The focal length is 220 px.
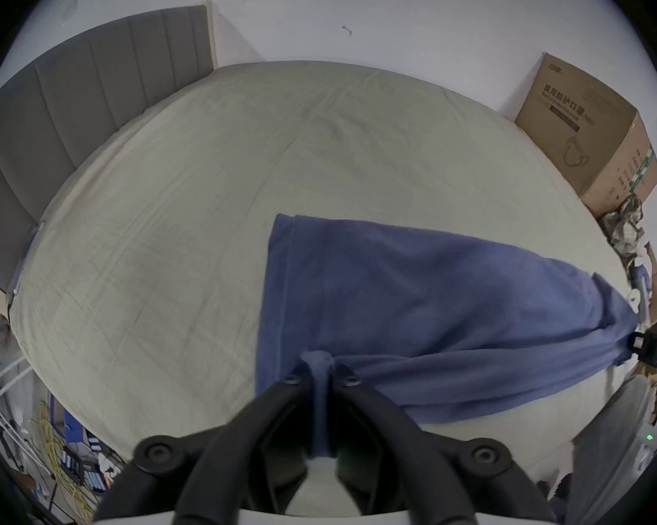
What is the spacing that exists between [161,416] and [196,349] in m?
0.06

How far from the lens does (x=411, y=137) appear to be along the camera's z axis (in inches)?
11.80

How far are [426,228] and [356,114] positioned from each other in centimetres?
26.0

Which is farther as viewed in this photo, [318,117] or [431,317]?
[318,117]

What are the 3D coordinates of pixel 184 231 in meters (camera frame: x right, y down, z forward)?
(-0.129, -0.029, 0.170)

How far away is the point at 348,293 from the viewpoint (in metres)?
0.15

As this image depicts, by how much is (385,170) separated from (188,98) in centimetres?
53.2

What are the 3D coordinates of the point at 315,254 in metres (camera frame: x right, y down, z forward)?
(-0.009, -0.006, 0.165)

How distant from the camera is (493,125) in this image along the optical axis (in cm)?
50.0

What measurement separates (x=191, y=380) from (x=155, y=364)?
0.03 m

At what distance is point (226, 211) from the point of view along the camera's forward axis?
18.5 centimetres

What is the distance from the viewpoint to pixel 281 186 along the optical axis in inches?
8.17

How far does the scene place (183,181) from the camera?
205 millimetres

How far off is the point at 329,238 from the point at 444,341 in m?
0.12

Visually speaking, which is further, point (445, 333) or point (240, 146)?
point (240, 146)

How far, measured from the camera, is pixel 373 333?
14.1 cm

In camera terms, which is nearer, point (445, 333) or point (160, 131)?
point (445, 333)

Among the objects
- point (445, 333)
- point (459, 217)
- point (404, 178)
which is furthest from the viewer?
point (404, 178)

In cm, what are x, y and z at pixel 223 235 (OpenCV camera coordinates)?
(-8.8, -2.4, 17.1)

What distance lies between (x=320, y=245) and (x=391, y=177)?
130 mm

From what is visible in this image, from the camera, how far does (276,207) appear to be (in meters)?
0.19

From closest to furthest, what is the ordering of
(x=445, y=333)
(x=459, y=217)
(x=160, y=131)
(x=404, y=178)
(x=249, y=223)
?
(x=445, y=333), (x=249, y=223), (x=459, y=217), (x=404, y=178), (x=160, y=131)

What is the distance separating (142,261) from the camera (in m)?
0.15
